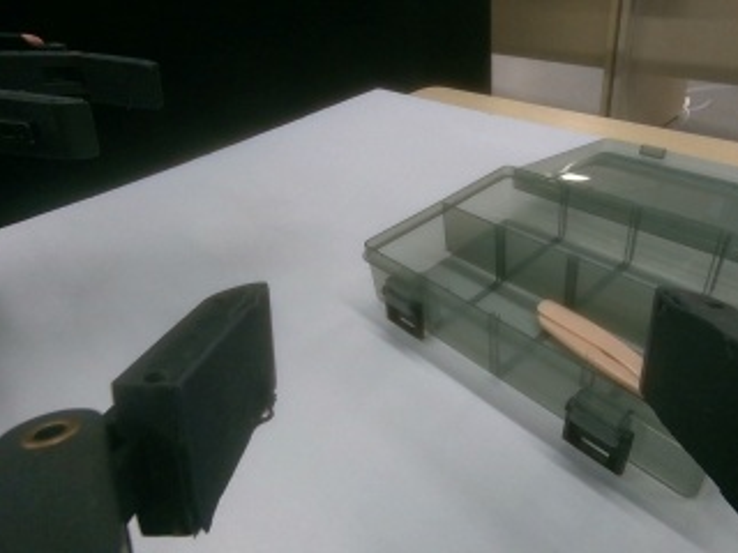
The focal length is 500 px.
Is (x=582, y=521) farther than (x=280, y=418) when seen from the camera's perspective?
No

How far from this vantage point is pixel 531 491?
0.642 feet

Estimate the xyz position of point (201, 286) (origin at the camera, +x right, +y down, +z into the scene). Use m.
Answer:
(-0.115, 0.007, 0.359)

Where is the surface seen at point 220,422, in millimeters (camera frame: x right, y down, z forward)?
(-20, 20, 71)

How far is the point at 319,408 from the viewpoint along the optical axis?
25.0 cm

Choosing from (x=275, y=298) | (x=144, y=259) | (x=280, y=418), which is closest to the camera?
(x=280, y=418)

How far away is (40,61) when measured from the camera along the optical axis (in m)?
0.271

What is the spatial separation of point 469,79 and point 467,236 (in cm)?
60.0

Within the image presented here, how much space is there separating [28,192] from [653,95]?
198.6 cm

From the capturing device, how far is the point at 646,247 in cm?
28.4

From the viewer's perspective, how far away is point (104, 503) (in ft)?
0.165

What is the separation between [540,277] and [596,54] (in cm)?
159.1

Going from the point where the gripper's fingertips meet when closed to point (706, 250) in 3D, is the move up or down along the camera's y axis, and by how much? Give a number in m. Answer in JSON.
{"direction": "up", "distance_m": 0.021}

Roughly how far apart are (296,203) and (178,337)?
1.234 feet

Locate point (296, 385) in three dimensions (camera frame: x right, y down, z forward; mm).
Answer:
(-37, 57, 266)

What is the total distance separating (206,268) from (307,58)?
37.5cm

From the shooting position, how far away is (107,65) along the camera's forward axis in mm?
279

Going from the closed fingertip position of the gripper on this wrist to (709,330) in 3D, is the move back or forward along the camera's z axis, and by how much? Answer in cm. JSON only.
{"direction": "back", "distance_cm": 3.8}

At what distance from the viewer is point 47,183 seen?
0.532m

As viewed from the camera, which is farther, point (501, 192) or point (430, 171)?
point (430, 171)

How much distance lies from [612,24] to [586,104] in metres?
0.627

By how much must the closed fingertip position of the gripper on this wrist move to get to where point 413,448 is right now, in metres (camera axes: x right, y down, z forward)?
(0.002, 0.070, 0.111)

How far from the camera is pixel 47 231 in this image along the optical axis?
1.548ft

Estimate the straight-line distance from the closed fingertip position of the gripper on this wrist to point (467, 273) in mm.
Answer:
210

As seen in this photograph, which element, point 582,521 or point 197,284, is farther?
point 197,284

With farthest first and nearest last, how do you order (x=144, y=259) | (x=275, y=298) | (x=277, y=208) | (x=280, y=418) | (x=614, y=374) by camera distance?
(x=277, y=208)
(x=144, y=259)
(x=275, y=298)
(x=280, y=418)
(x=614, y=374)

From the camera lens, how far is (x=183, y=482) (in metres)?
0.064
